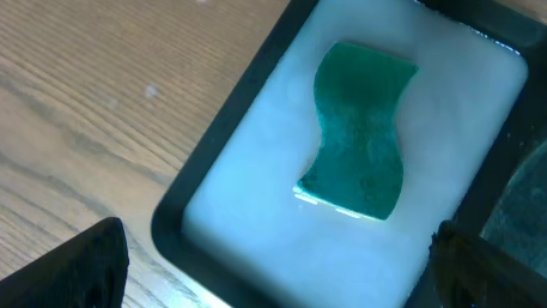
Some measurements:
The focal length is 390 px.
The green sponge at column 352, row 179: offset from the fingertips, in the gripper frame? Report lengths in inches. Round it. 2 right, 4 down, 6 forward
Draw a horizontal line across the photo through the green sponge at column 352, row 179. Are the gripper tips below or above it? Below.
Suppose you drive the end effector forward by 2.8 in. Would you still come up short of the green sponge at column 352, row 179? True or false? True.
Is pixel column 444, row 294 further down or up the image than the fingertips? Down.
